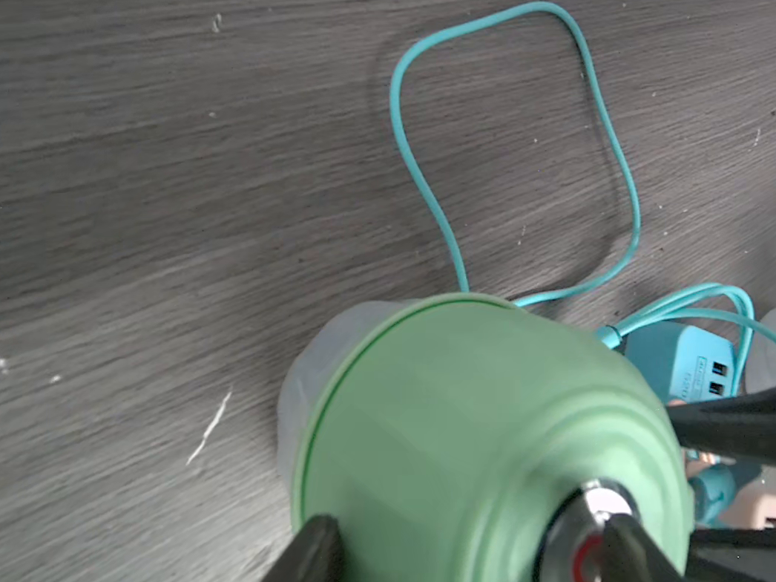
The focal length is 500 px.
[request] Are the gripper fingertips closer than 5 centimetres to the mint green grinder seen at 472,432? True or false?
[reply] True
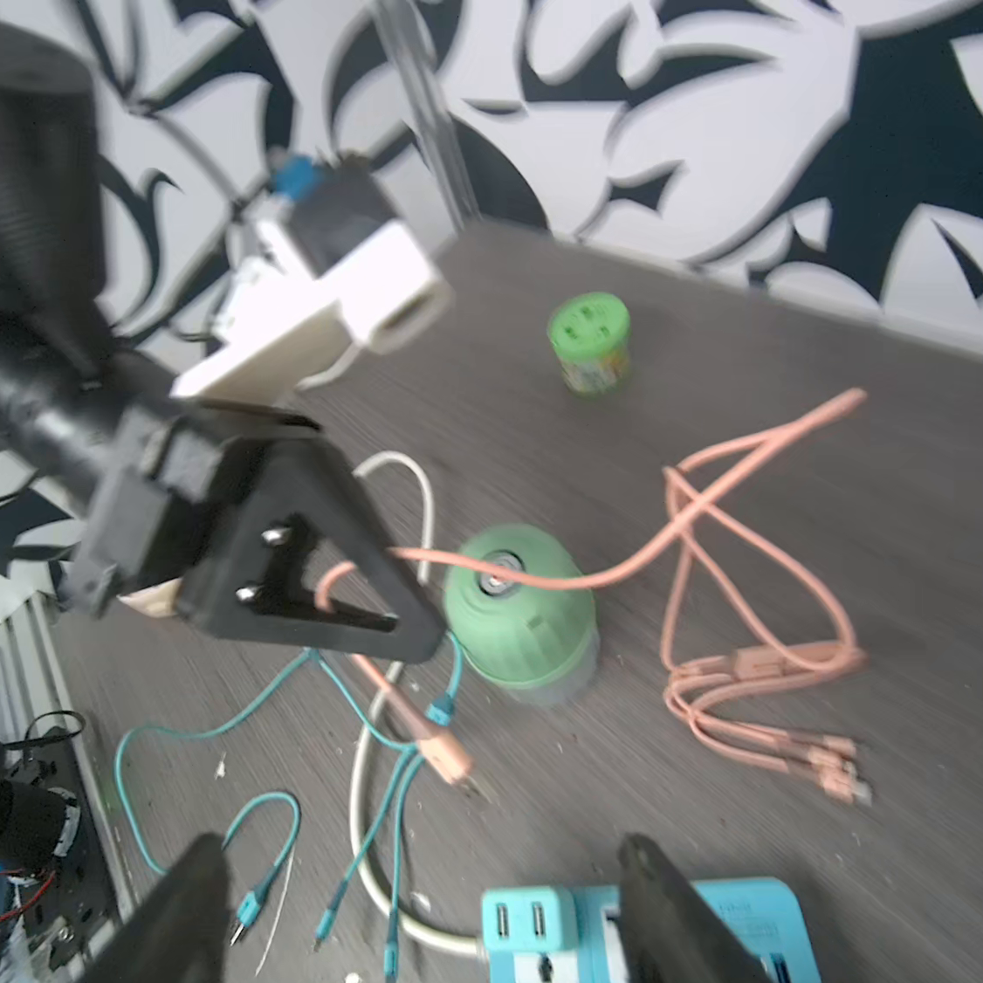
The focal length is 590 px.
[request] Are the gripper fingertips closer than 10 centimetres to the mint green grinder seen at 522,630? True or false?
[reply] False
